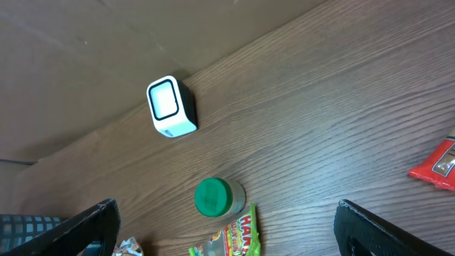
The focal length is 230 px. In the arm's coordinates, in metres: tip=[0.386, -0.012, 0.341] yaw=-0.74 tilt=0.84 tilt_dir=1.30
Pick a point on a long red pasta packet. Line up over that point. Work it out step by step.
Long red pasta packet: at (434, 171)
Going straight down, the gripper lands at: (316, 201)
Error right in the image ≈ 0.158 m
Error up in the image ≈ 0.041 m
Image right, in the arm's axes = (cos(yaw), sin(yaw)) = (cos(-0.74), sin(-0.74)) = (0.738, -0.674)
Image up, in the arm's axes = (-sin(yaw), cos(yaw)) = (0.674, 0.738)
Move = error right × image right + error up × image up = 0.158 × (0.738, -0.674) + 0.041 × (0.674, 0.738) = (0.144, -0.076) m
New position = tip + move = (0.386, -0.012) + (0.144, -0.076) = (0.530, -0.088) m
Distance to move = √(0.144² + (-0.076)²) = 0.163 m
Lined up already (within 0.02 m)? 0.163 ≥ 0.02, so no
